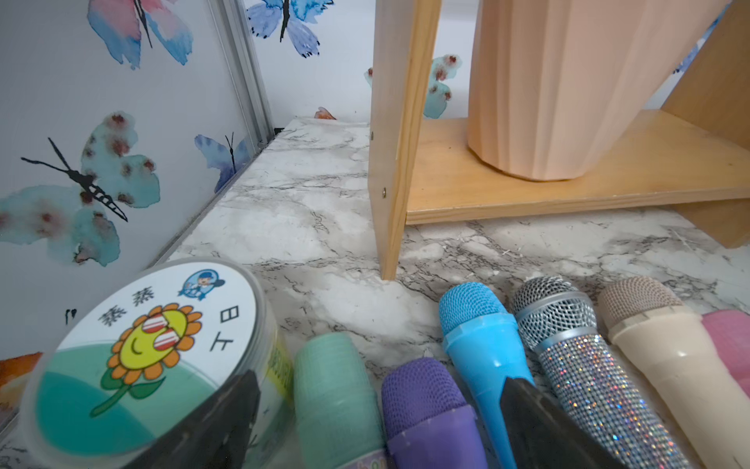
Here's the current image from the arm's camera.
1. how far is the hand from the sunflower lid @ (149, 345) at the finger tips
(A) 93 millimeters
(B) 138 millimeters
A
